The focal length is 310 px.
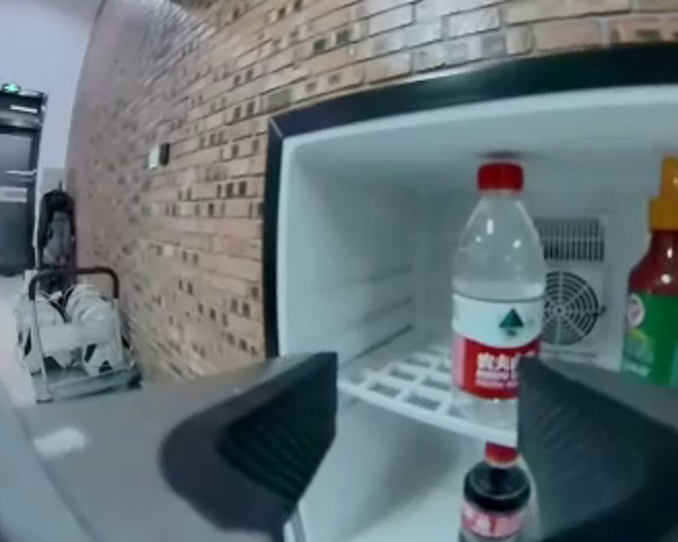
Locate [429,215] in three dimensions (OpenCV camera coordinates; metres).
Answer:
(0.111, -0.068, 0.371)

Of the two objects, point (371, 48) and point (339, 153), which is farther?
point (371, 48)

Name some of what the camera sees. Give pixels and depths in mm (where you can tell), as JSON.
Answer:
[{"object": "small dark bottle", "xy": [493, 505]}, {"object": "green bottle", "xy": [670, 293], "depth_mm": 110}, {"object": "clear water bottle", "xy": [497, 293]}]

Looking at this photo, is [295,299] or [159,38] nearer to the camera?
[295,299]

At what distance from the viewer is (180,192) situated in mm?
1264

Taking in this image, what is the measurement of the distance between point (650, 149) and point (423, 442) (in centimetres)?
43.2

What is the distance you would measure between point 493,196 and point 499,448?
0.204 metres

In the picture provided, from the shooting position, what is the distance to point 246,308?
99.9cm

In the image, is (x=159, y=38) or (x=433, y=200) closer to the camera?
(x=433, y=200)

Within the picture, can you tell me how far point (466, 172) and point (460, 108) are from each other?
0.384ft

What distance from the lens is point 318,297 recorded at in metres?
0.268

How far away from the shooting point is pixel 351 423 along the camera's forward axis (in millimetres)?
314

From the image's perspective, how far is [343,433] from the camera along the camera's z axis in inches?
12.00

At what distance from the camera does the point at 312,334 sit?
0.267 meters

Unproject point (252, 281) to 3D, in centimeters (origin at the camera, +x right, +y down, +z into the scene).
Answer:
(-25.8, 3.4, 95.7)

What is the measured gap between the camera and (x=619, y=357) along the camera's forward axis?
0.238 meters

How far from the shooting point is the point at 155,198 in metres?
1.477

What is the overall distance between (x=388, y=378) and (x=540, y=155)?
220mm
